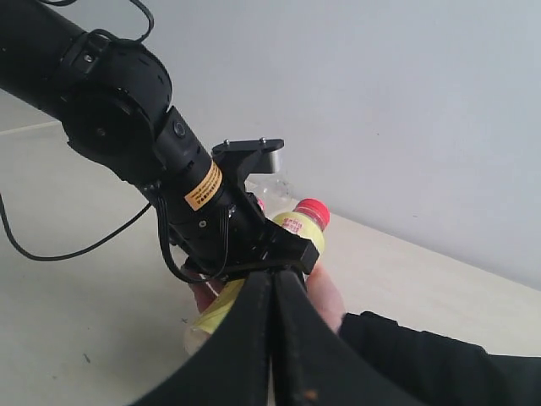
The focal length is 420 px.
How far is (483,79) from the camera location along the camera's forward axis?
1.923 feet

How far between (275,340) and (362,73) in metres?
0.623

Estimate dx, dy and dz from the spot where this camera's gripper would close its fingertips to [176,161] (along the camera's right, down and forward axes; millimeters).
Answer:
(-66, -51, 169)

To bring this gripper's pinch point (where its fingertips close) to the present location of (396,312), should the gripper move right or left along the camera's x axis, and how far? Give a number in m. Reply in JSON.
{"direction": "right", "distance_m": 0.164}

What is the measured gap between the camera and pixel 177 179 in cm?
29.6

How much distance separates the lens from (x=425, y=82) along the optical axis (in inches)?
24.58

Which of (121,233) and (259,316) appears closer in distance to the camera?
(259,316)

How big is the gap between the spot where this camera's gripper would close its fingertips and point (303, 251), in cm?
20.8

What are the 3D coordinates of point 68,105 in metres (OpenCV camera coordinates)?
(-0.120, -0.049, 0.252)

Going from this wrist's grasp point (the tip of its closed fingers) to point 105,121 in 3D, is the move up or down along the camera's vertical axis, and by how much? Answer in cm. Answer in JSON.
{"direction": "up", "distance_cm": 7.4}

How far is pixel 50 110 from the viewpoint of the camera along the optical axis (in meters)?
0.258

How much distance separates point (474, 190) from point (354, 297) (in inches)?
10.32

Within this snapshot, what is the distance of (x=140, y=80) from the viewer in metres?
0.264

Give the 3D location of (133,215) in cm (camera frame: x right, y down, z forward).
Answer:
(-21.9, 4.6, 67.7)

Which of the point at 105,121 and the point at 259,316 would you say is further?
the point at 105,121

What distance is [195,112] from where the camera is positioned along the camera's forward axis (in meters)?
0.865

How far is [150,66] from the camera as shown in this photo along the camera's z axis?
10.76 inches

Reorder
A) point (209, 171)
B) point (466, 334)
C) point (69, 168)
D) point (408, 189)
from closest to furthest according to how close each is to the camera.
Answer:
point (209, 171) < point (466, 334) < point (408, 189) < point (69, 168)

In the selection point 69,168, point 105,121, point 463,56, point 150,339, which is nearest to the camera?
point 105,121

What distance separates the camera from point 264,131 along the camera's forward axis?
0.799 meters

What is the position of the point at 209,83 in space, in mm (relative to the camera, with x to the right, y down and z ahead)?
(-117, -203, 820)

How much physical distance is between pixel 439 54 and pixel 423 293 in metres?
0.341

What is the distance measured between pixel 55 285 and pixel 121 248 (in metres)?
0.104

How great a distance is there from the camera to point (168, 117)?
0.928 ft

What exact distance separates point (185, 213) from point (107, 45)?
0.125 metres

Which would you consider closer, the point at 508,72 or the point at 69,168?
the point at 508,72

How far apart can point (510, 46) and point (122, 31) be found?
0.720 metres
